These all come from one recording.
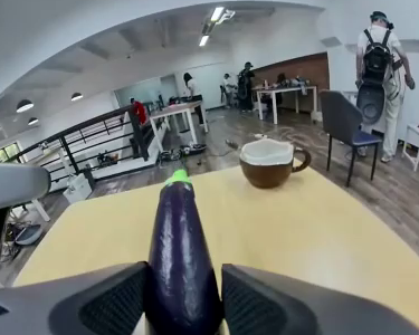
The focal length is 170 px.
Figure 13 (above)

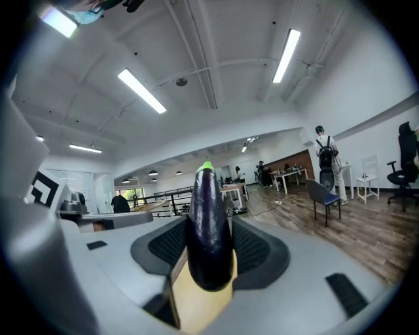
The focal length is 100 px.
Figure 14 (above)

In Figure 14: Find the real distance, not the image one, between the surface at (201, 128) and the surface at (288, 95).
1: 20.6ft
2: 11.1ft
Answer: 2
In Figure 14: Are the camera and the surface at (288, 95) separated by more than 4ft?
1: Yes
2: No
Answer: 1
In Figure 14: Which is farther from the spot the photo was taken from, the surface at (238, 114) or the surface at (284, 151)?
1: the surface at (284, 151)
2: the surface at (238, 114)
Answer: 1
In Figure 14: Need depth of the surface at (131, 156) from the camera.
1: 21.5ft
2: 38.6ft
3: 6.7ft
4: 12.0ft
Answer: 4
